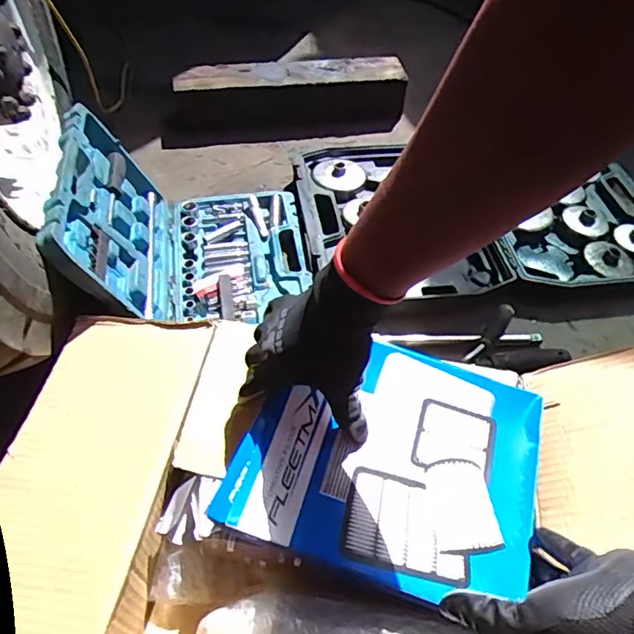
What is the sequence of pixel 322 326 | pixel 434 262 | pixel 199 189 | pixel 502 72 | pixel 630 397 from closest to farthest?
1. pixel 502 72
2. pixel 434 262
3. pixel 322 326
4. pixel 630 397
5. pixel 199 189

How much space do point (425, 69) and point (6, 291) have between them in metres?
1.316

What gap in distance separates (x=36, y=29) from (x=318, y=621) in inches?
30.73

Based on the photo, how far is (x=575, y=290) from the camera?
75.0 centimetres

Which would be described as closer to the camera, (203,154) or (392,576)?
(392,576)

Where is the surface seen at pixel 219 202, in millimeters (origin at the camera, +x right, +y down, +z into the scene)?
(-157, -184, 834)

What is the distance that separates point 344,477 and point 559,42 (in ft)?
1.112

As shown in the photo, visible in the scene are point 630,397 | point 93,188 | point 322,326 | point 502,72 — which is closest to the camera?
point 502,72

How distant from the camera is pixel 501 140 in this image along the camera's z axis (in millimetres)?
276

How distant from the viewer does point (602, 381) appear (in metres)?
0.484

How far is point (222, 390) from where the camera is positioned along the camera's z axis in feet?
1.696

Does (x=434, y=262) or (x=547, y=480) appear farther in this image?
(x=547, y=480)

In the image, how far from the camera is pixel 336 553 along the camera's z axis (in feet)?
1.309

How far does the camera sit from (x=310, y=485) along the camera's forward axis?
0.427 metres

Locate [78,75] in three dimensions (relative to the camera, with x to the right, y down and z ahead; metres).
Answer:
(-0.383, -0.387, 0.834)

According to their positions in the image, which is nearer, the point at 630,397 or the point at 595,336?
the point at 630,397

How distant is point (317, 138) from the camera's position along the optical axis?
994 mm

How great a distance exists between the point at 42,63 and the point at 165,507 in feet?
2.022

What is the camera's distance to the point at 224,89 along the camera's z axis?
937mm

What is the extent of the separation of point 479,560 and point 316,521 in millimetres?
132

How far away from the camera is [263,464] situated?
16.87 inches

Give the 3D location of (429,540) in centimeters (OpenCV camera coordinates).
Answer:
(9.0, 17.9, 41.5)

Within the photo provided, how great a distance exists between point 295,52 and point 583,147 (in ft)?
3.561
